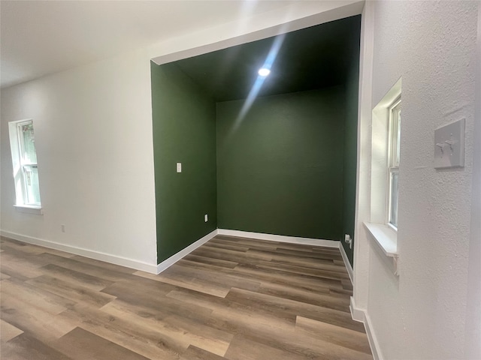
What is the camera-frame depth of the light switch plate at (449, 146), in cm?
54.7
